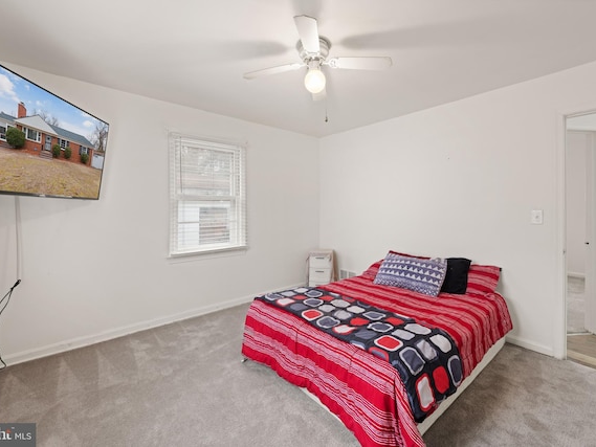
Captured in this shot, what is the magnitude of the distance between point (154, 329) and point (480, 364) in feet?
10.0

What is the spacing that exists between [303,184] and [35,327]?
3.39 meters

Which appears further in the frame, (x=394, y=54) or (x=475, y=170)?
(x=475, y=170)

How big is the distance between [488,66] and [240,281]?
3400 millimetres

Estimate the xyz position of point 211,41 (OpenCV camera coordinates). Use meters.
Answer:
(-0.60, -1.26, 1.93)

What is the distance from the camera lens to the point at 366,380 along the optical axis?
4.82 ft

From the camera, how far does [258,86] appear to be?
2610mm

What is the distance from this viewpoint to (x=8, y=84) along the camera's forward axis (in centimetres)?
163

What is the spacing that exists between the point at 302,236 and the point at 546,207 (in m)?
2.87

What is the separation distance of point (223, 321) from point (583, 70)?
4.00 meters

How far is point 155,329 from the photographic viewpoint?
2.97m

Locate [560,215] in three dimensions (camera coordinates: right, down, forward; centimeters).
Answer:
(223, -7, 236)

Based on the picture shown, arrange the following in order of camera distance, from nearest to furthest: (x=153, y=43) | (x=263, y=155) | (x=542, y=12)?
(x=542, y=12)
(x=153, y=43)
(x=263, y=155)

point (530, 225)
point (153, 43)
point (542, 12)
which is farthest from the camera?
point (530, 225)

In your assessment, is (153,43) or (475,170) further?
(475,170)

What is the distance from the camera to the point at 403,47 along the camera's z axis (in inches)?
78.6

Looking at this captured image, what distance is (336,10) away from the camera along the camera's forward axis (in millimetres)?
1632

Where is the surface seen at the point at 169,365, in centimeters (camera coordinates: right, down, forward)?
(-105, 117, 229)

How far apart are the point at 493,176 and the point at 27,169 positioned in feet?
12.6

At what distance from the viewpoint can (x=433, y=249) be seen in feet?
10.5

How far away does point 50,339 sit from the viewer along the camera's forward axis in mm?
2474

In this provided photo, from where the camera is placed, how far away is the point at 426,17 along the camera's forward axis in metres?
1.68

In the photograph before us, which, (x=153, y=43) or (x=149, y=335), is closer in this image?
(x=153, y=43)
